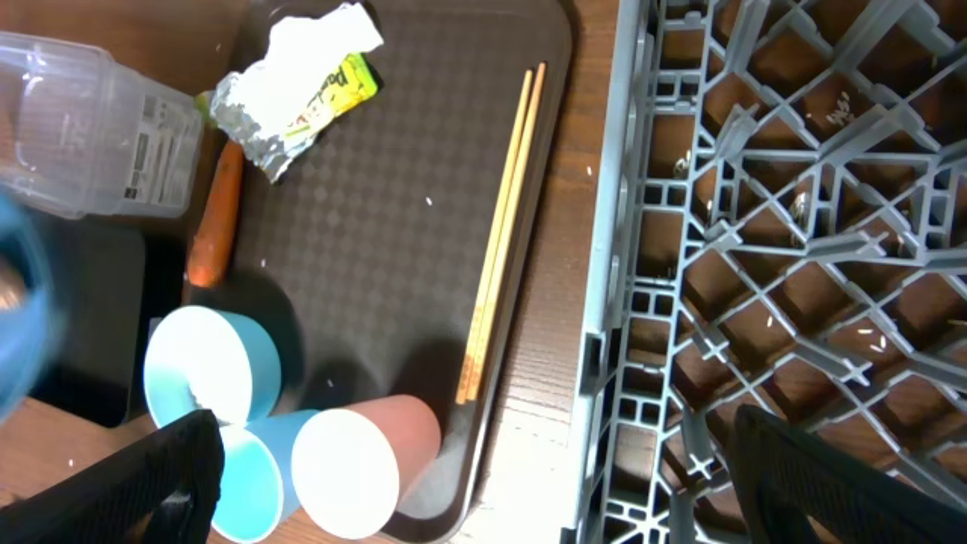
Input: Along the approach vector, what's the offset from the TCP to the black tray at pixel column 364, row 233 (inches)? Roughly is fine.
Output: About 12in, forward only.
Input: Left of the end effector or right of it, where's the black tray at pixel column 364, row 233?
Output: Left, as far as I can tell.
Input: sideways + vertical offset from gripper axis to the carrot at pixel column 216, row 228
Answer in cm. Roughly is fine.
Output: Go 23cm left and 7cm down.
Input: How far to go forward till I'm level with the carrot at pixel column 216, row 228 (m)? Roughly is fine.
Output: About 0.32m, forward only.
